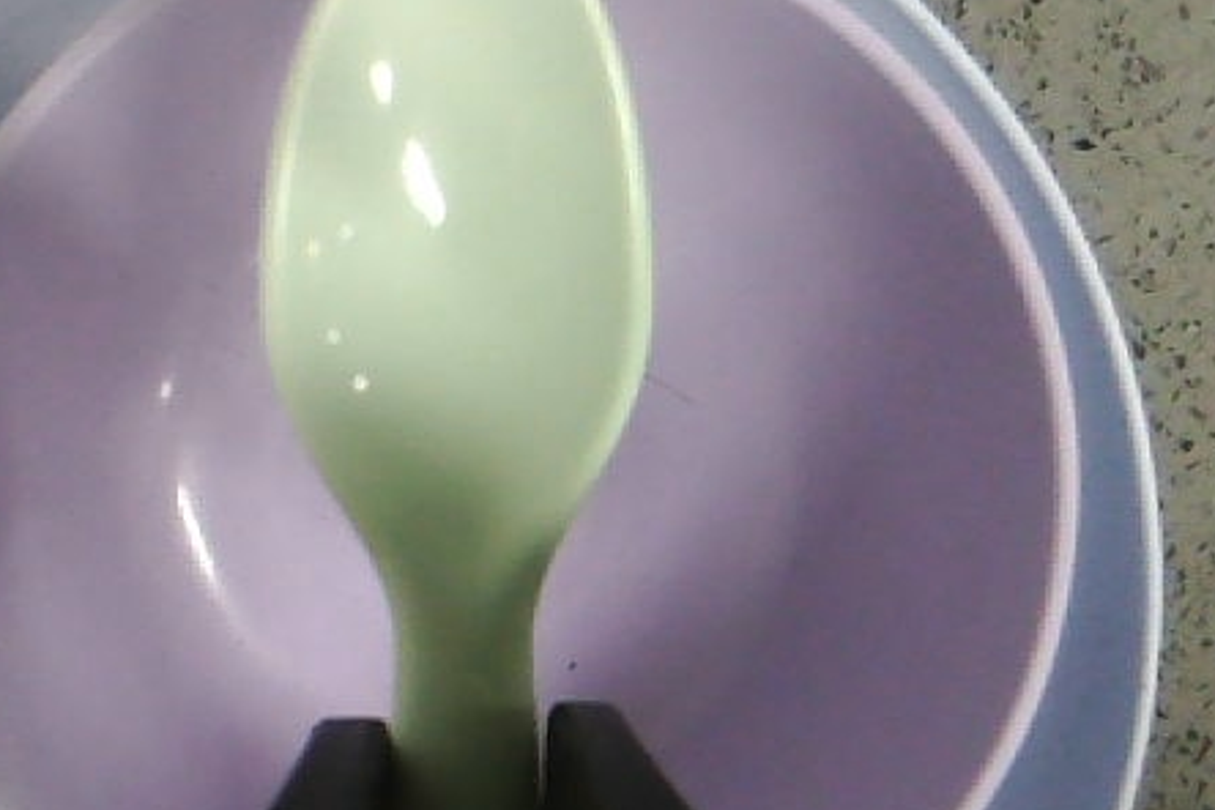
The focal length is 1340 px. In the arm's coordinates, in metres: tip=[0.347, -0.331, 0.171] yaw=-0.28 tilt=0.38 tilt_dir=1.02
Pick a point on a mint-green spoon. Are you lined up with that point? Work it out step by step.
Mint-green spoon: pixel (455, 212)
Going straight down, the gripper lands at: (467, 794)
Error right in the picture ≈ -0.001 m
Error up in the picture ≈ 0.053 m
Picture right, in the arm's axes = (cos(yaw), sin(yaw)) = (cos(-0.28), sin(-0.28)) = (0.961, -0.276)
Picture up, in the arm's axes = (-sin(yaw), cos(yaw)) = (0.276, 0.961)
Move = error right × picture right + error up × picture up = -0.001 × (0.961, -0.276) + 0.053 × (0.276, 0.961) = (0.014, 0.051) m
Goal = tip + move = (0.347, -0.331) + (0.014, 0.051) = (0.361, -0.280) m
Distance to move = √(0.014² + 0.051²) = 0.053 m
Lined up (within 0.02 m)? 0.053 ≥ 0.02, so no
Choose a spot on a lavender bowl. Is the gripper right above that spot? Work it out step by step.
Lavender bowl: pixel (808, 581)
Going straight down, the gripper lands at: (467, 794)
Error right in the picture ≈ 0.059 m
Error up in the picture ≈ 0.012 m
Picture right, in the arm's axes = (cos(yaw), sin(yaw)) = (cos(-0.28), sin(-0.28)) = (0.961, -0.276)
Picture up, in the arm's axes = (-sin(yaw), cos(yaw)) = (0.276, 0.961)
Move = error right × picture right + error up × picture up = 0.059 × (0.961, -0.276) + 0.012 × (0.276, 0.961) = (0.060, -0.005) m
Goal = tip + move = (0.347, -0.331) + (0.060, -0.005) = (0.407, -0.336) m
Distance to move = √(0.060² + (-0.005)²) = 0.060 m
Lined up (within 0.02 m)? 0.060 ≥ 0.02, so no
